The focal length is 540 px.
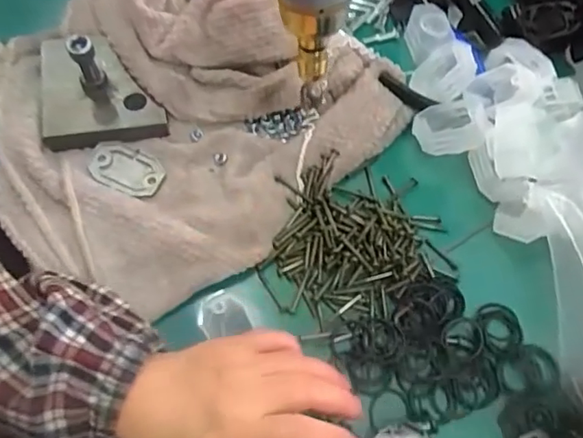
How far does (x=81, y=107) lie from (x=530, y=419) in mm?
409

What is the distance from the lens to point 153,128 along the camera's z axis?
424 mm

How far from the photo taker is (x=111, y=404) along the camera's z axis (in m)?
0.300

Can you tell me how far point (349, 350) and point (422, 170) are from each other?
18.1 cm

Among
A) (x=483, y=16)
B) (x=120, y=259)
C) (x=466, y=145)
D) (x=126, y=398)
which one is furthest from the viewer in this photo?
(x=483, y=16)

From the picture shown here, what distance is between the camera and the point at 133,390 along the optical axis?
311mm

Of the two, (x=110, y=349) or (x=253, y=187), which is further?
(x=253, y=187)

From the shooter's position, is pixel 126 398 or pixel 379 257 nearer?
pixel 126 398

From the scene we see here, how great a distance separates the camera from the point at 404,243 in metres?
0.413

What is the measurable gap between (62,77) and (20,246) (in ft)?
0.468

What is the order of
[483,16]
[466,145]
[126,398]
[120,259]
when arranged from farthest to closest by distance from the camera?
[483,16] → [466,145] → [120,259] → [126,398]

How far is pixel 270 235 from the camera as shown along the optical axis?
403mm

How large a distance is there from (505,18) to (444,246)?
0.767 ft

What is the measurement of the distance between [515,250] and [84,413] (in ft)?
1.156

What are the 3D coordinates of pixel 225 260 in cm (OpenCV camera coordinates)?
(-4.7, 3.0, 38.5)

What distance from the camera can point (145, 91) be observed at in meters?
0.432

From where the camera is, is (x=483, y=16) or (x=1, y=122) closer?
(x=1, y=122)

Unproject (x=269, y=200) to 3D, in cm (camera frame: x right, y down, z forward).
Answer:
(-1.7, -1.4, 40.7)

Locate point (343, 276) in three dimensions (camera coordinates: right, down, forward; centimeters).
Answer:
(3.9, 4.3, 40.4)

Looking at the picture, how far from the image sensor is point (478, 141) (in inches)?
16.62

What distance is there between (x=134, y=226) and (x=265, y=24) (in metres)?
0.188

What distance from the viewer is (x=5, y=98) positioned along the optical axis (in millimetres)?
429

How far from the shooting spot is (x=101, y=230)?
0.396 metres
